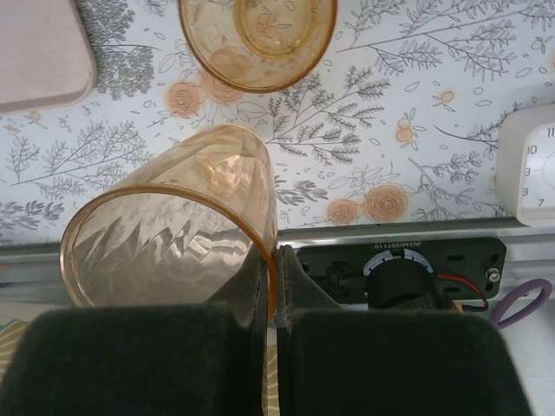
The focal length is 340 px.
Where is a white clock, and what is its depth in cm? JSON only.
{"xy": [525, 178], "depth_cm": 25.4}
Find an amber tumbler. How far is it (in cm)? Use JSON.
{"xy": [162, 238], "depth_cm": 17.2}
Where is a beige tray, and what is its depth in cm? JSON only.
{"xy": [47, 67], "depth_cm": 28.8}
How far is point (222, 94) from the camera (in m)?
0.286
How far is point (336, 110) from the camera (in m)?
0.282
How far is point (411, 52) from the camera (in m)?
0.255
